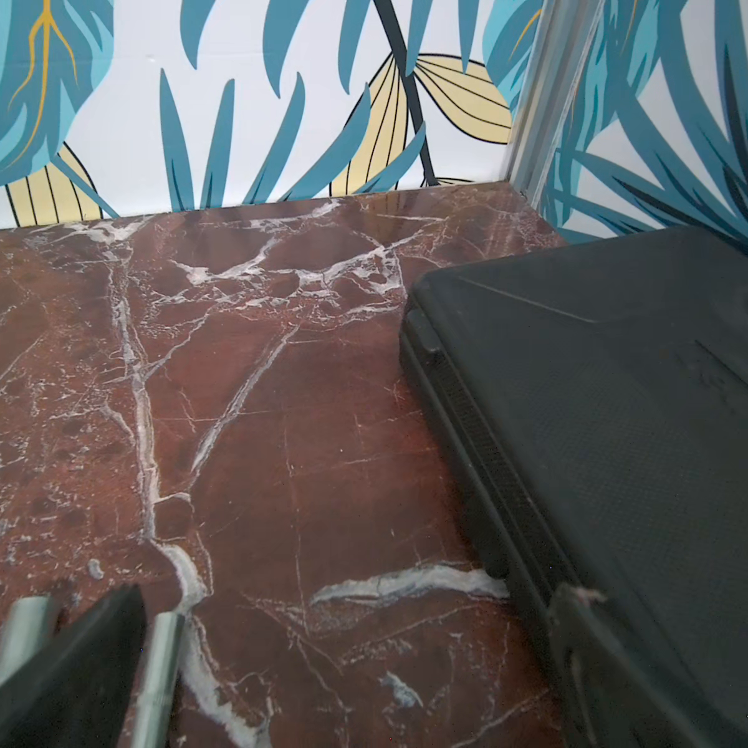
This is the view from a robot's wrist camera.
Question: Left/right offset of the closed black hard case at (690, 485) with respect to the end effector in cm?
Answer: 11.8 cm right, roughly.

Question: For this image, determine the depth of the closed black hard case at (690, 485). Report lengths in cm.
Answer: Roughly 14.2 cm from the viewpoint.

